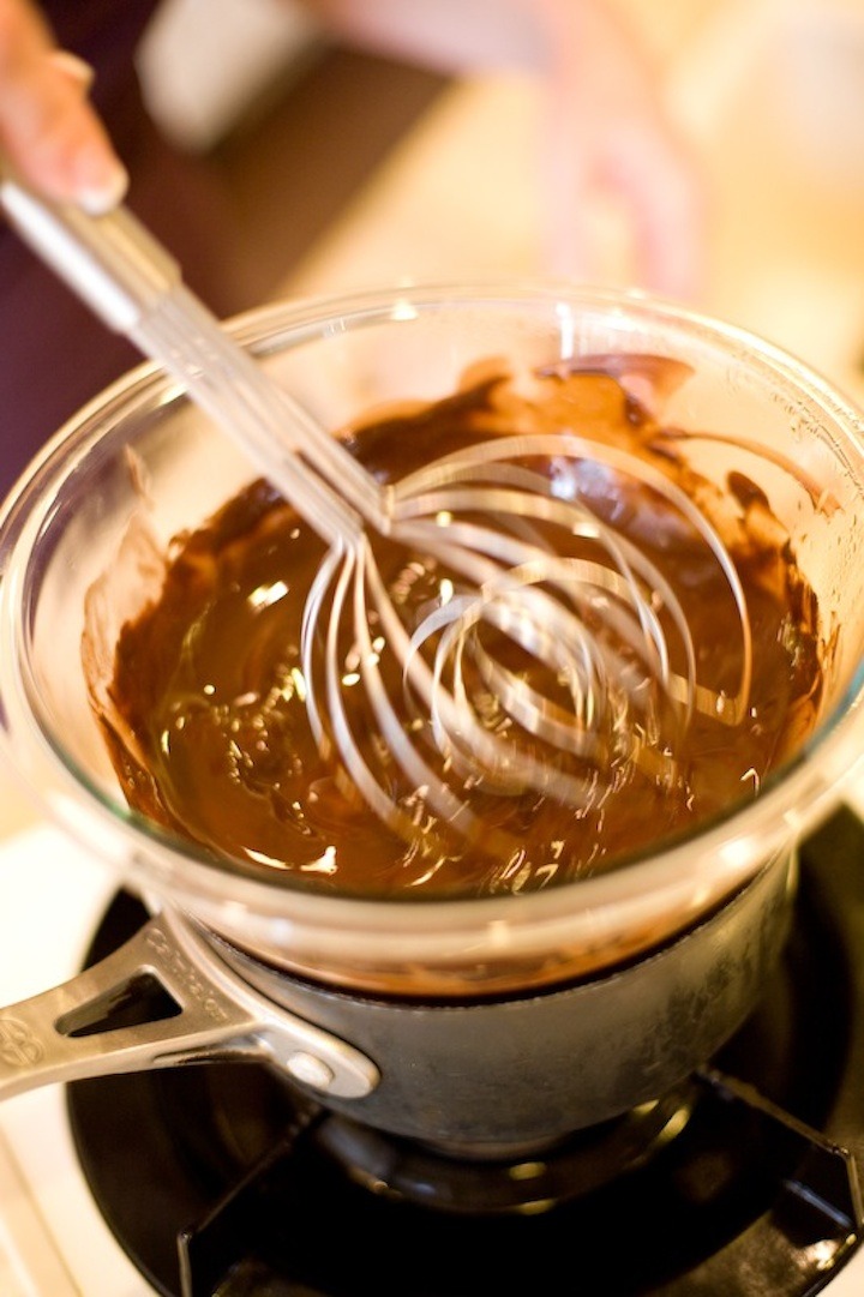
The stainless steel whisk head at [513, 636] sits 450 mm from the camera.
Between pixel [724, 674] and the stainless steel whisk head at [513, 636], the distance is 50 mm.
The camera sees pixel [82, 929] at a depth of 470 mm.
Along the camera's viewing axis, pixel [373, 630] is 451 mm out.
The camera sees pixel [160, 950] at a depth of 398 mm.
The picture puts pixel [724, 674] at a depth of 430 mm.
